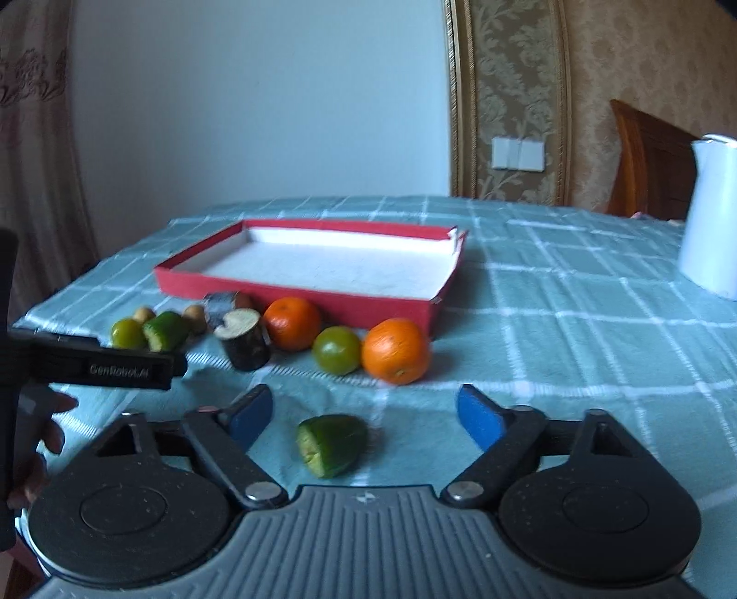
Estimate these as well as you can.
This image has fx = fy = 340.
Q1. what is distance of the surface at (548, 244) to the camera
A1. 457mm.

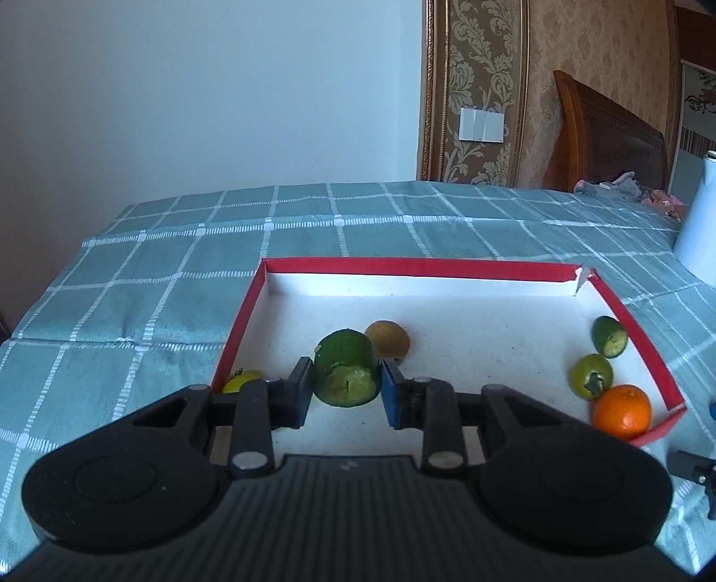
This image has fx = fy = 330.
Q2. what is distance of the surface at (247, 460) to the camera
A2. 60mm.

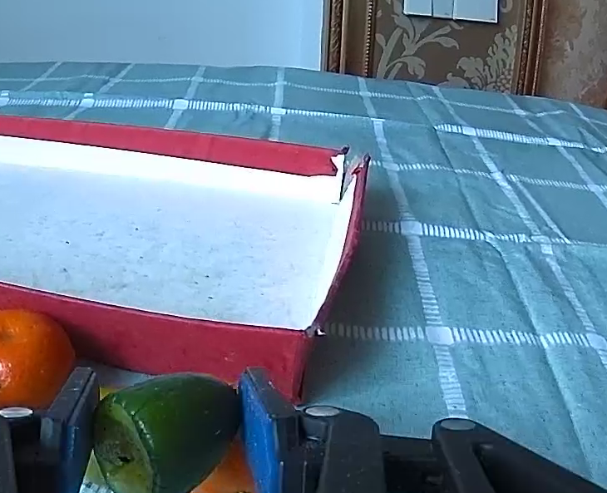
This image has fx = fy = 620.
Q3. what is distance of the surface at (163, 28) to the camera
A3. 904mm.

